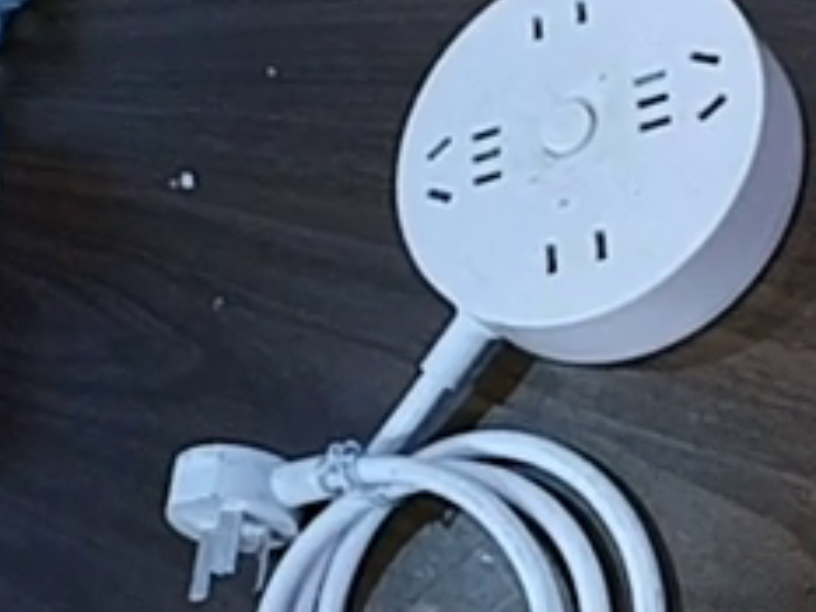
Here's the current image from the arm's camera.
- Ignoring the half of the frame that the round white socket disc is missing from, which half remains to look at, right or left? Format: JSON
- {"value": "right"}
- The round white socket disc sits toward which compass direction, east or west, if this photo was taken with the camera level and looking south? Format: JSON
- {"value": "west"}
